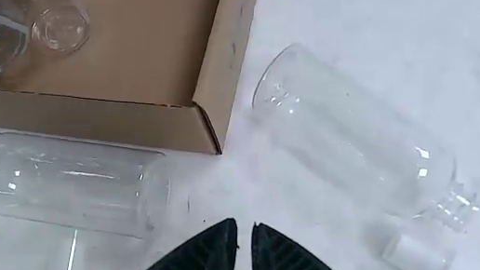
If the robot picked up the brown cardboard box located at (152, 81) and carried it over to the bottle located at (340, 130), would it move up or down in the image?
A. down
B. up
Answer:
A
The brown cardboard box located at (152, 81) is the target. Which way does the bottle have to move in the image to reach it, right or left?
A. right
B. left
Answer:
B
Is the bottle narrow enough for the robot's fingers, which open to 3 centimeters?
A. No
B. Yes
Answer:
A
